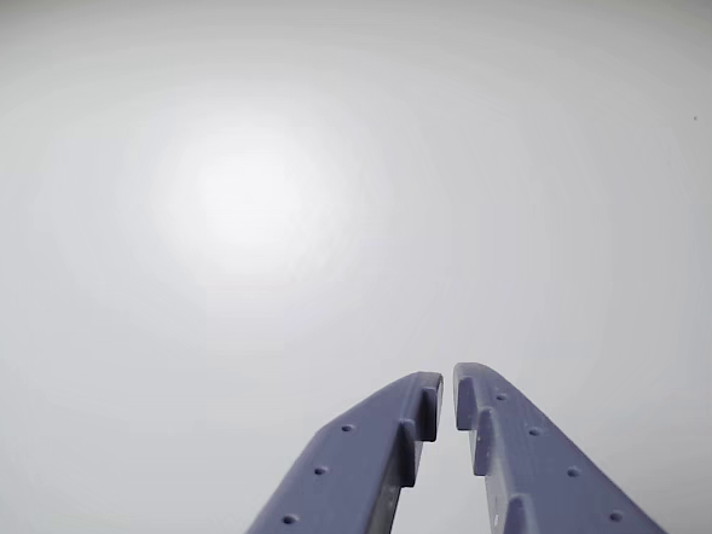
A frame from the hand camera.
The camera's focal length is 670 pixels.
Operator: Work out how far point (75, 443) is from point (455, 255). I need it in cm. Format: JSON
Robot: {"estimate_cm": 20.9}
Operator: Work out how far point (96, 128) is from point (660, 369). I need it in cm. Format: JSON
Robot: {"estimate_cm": 30.3}
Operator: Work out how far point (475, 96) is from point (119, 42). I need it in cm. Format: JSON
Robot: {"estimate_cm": 19.0}
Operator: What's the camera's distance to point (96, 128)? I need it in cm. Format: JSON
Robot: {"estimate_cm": 30.9}
